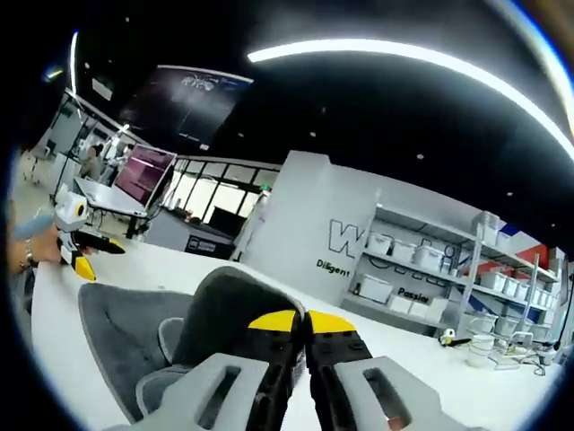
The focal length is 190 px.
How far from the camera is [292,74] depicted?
168.7 centimetres

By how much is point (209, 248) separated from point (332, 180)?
219.9cm

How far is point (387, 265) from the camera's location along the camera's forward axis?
246.6 centimetres

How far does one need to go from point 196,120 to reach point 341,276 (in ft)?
8.492

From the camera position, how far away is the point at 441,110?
1256 mm

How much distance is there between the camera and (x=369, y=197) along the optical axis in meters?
2.821

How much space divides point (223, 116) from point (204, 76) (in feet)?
0.864

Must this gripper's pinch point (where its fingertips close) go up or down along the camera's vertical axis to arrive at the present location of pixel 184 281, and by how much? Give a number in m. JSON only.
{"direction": "down", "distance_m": 0.122}

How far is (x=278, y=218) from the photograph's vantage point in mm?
3102

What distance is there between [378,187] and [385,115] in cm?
128.2

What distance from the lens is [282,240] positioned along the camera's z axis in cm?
302.9

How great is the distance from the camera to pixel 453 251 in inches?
85.02

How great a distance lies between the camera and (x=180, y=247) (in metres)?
2.087

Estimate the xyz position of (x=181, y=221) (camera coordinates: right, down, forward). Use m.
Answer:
(-1.531, -0.041, 2.143)

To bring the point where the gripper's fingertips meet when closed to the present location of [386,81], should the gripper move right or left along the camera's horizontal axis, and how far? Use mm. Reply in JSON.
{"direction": "right", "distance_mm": 839}

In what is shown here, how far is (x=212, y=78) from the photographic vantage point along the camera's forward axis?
0.544 meters

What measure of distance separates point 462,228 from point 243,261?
365.2cm

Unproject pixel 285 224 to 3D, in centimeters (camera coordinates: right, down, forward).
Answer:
(-21.3, -0.6, 307.0)

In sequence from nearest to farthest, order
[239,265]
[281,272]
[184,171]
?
[239,265], [281,272], [184,171]

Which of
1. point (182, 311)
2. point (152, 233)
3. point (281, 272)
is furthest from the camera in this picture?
point (281, 272)

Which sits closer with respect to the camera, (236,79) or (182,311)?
(182,311)

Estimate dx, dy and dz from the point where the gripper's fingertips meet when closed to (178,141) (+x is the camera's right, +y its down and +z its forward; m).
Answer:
(-0.450, -0.357, 0.411)

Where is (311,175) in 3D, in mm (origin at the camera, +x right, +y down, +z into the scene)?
(217, -826, 3135)

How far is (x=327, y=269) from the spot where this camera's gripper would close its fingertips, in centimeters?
271.6

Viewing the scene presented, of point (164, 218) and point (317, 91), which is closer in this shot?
point (317, 91)

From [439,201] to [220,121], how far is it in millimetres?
3115
